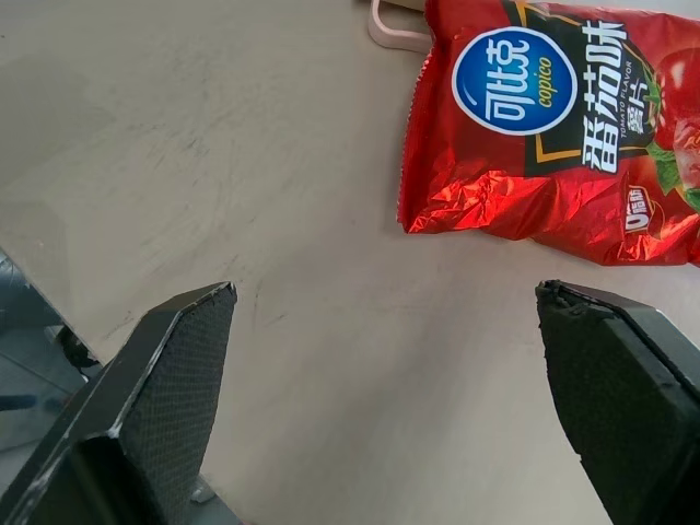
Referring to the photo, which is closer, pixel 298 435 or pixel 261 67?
pixel 298 435

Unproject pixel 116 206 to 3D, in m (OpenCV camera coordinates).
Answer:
(-0.096, -0.024, 0.181)

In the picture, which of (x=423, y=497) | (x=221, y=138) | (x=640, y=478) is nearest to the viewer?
(x=640, y=478)

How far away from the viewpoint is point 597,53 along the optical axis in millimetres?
193

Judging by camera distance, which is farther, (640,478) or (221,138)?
(221,138)

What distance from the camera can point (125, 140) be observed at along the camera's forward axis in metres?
0.195

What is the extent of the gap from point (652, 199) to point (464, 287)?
91 mm

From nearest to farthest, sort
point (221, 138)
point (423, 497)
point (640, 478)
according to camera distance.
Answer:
1. point (640, 478)
2. point (423, 497)
3. point (221, 138)

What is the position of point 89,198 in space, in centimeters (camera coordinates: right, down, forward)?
(-10.8, -2.7, 18.1)

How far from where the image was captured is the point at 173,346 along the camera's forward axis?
0.069 metres

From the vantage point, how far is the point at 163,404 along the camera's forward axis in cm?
6.5

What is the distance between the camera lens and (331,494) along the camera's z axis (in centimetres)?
14.7

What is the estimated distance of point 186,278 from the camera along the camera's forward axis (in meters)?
0.172

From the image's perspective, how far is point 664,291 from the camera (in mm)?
193

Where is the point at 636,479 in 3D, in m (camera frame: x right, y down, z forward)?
(0.044, 0.033, 0.065)

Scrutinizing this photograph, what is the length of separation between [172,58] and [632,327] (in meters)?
0.232

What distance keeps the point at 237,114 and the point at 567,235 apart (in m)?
0.163

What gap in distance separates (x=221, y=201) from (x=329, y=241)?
0.166ft

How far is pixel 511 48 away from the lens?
190mm

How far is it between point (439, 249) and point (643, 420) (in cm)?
13.2

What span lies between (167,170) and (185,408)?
146 millimetres

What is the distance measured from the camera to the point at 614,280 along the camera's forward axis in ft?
0.632

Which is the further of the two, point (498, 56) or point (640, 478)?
point (498, 56)
